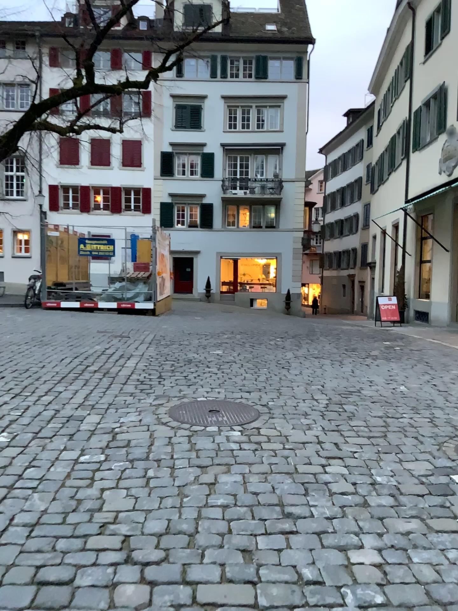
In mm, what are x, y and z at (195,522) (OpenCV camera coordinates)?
(-160, 1105, 2508)

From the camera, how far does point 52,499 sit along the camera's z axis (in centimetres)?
273

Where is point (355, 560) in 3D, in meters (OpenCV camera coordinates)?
(0.56, 1.15, 2.23)

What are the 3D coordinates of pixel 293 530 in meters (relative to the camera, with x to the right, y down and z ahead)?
(0.32, 1.12, 2.46)

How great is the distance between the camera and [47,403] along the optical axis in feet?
14.4

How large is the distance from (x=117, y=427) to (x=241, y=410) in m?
1.07

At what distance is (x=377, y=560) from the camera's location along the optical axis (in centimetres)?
224

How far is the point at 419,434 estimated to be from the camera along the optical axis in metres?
3.85

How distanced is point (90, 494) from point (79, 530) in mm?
363

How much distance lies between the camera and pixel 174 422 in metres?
4.02

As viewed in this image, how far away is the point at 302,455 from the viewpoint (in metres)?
3.37

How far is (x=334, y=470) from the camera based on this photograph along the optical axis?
3.15 metres

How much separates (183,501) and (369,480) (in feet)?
3.70

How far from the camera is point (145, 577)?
208 centimetres

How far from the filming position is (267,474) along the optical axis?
120 inches
